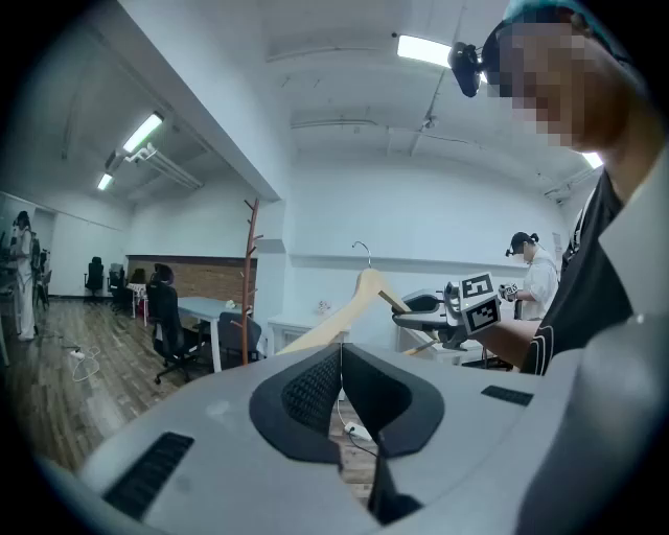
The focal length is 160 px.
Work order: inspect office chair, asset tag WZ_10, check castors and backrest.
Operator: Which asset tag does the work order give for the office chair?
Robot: The asset tag for the office chair is WZ_10.
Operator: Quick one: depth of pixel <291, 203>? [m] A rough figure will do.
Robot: Approx. 2.0 m
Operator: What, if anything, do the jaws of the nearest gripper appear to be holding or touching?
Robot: A wooden clothes hanger
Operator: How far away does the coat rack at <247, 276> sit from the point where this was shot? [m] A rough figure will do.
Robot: Approx. 1.0 m
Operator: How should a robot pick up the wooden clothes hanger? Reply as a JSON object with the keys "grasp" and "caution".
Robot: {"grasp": "close the jaws gently around one wooden arm", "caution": "keep the metal hook from snagging on anything"}
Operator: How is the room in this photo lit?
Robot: By bright white ceiling lights
